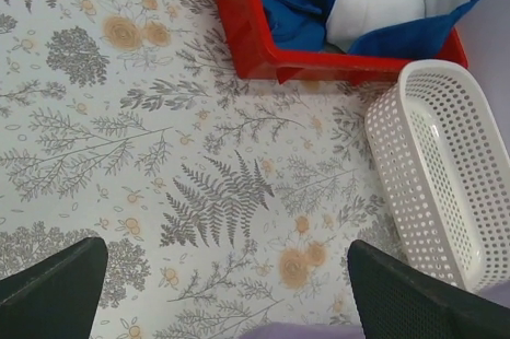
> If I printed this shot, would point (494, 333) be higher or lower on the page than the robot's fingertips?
lower
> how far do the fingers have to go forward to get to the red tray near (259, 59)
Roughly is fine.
33 cm
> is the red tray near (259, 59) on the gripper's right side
yep
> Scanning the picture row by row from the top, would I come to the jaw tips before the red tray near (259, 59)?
nope
